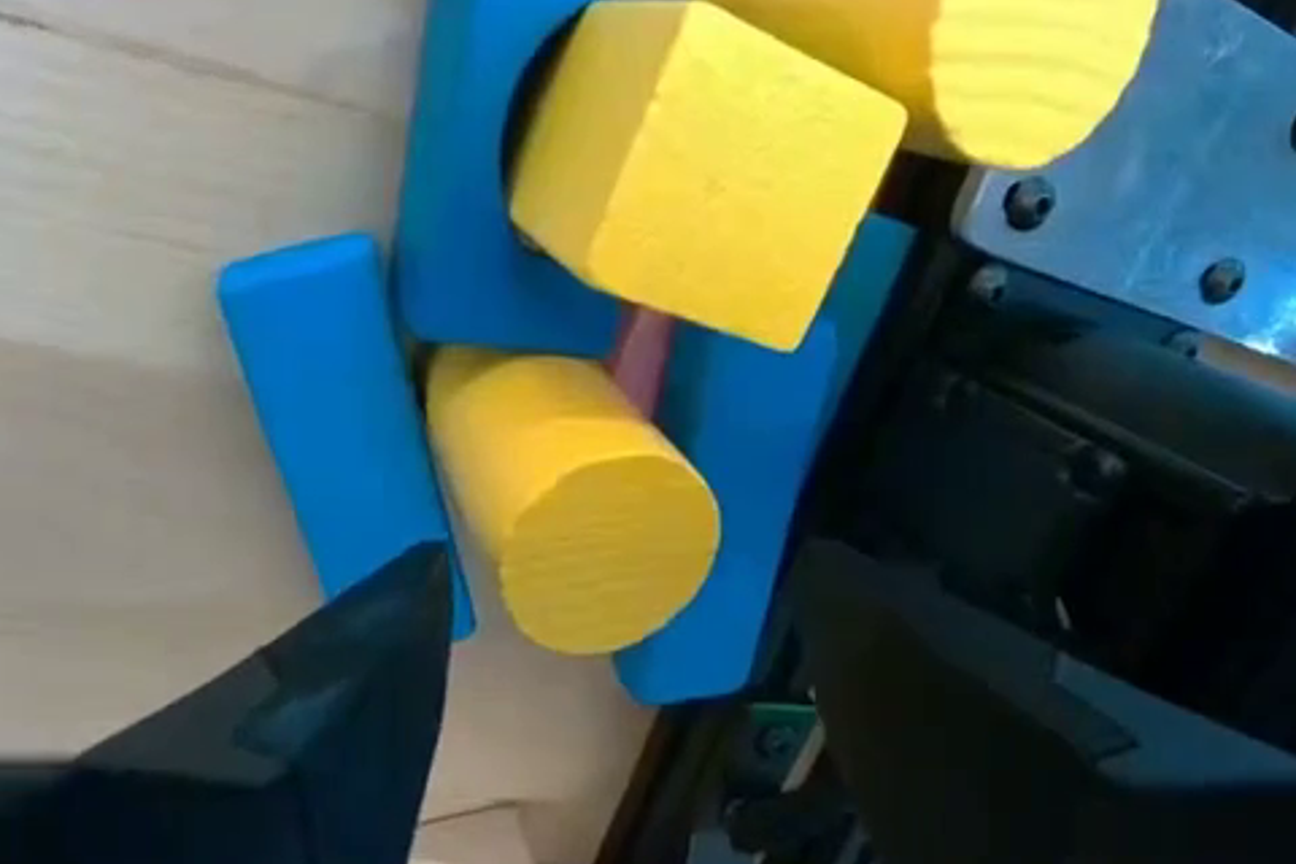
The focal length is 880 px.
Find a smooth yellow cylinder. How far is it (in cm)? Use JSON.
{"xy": [571, 500], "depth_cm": 11.3}
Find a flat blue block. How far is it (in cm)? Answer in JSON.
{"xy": [328, 409], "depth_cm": 14.6}
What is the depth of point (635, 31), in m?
0.099
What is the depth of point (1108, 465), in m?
0.121
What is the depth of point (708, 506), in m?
0.122
